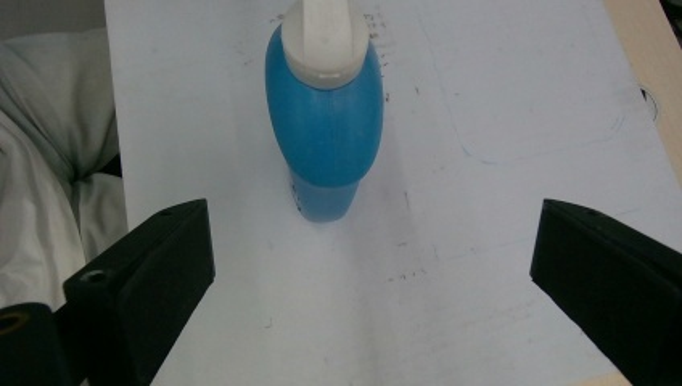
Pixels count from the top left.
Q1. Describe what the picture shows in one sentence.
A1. A blue bottle with a white cap stands on a marked white surface between two black gripper jaws, with some pale fabric at the left.

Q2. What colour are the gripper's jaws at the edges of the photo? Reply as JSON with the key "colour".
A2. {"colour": "black"}

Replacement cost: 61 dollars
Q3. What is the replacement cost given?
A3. The replacement cost is 61 dollars.

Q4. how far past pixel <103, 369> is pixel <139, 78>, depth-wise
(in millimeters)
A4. Pixel <139, 78> is farther by 257 millimeters.

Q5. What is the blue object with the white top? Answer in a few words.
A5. A plastic bottle

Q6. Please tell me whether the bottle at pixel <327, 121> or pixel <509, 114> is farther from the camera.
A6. Pixel <509, 114> is deeper.

